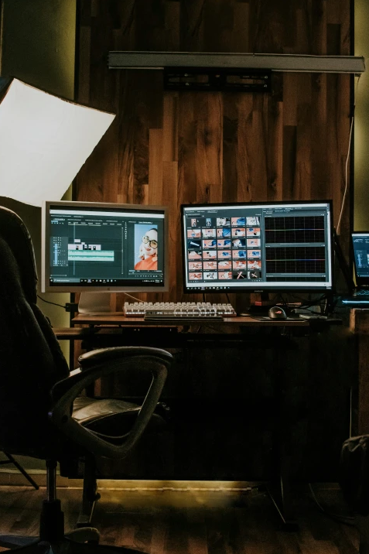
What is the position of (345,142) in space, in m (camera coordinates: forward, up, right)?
(3.03, 0.73, 0.88)

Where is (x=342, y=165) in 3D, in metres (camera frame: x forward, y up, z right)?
(3.02, 0.61, 0.86)

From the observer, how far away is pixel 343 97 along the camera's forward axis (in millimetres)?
3042

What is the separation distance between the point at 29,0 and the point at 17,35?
202 mm

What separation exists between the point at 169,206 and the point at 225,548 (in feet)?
5.36

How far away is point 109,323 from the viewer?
2329 millimetres

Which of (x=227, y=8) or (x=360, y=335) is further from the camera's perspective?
(x=227, y=8)

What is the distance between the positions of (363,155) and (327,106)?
329mm

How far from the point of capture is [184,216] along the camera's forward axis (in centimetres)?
276

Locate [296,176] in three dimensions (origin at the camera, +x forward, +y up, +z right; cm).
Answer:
(303, 55, 61)

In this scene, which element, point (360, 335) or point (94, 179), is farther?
point (94, 179)

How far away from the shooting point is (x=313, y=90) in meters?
3.04

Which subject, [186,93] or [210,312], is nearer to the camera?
[210,312]

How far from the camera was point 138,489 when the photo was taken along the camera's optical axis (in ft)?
9.45

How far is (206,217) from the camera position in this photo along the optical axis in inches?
108

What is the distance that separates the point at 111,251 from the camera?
8.83ft

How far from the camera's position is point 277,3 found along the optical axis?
3.04m

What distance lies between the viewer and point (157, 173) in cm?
303

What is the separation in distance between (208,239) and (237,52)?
1087 millimetres

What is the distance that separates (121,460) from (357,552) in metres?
1.25

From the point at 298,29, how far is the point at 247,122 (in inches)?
22.6
